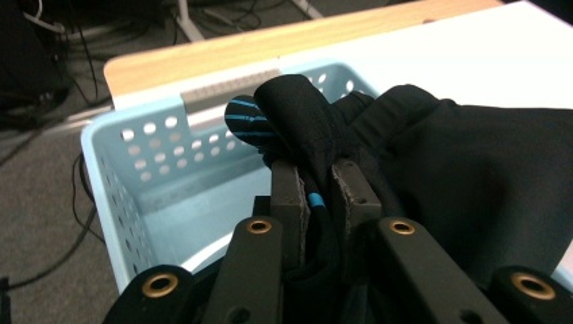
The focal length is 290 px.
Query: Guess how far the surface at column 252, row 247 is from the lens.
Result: 6 cm
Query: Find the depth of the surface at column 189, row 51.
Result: 41 cm
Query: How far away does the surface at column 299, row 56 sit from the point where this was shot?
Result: 41 cm
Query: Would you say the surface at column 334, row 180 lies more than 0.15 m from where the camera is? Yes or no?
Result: no
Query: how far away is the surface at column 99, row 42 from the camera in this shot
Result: 140 cm
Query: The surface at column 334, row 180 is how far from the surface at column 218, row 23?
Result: 175 cm
